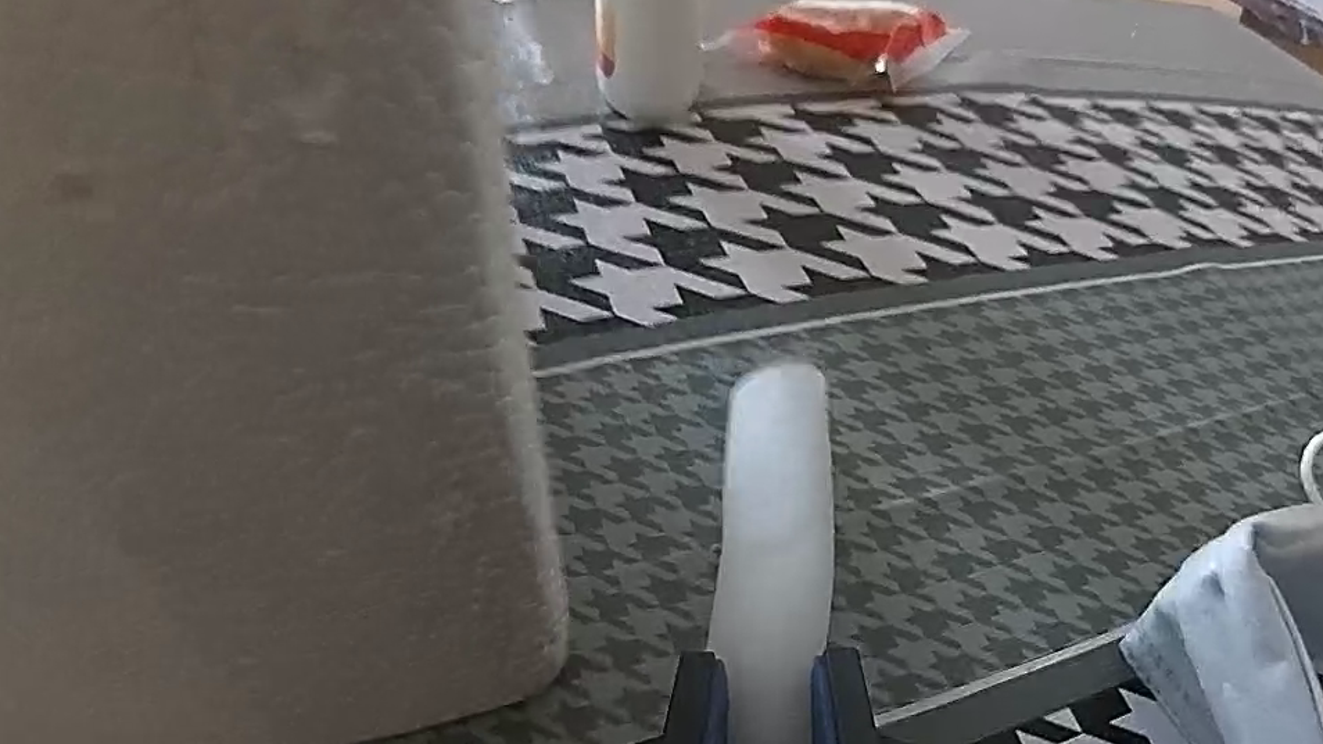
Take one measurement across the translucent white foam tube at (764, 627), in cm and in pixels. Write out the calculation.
Physical size: about 2.0 cm
Edge pixels: (708, 625), (828, 630)
Size in the image = sqrt((828 - 708)^2 + (630 - 625)^2) = 120 px
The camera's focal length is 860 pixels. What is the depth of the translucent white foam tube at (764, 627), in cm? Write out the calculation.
Distance = focal length * physical size / size in the image = 860 * 2.0 / 120 = 14.3 cm
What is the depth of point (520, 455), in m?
0.098
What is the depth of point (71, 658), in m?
0.088
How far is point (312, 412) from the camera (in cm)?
7.9
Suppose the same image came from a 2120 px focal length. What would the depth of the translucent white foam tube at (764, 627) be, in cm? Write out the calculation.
Distance = focal length * physical size / size in the image = 2120 * 2.0 / 120 = 35.3 cm
